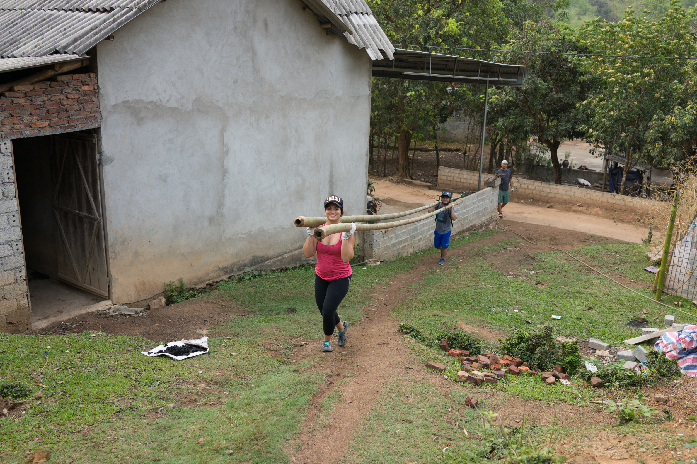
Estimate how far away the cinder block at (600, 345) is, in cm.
741.8
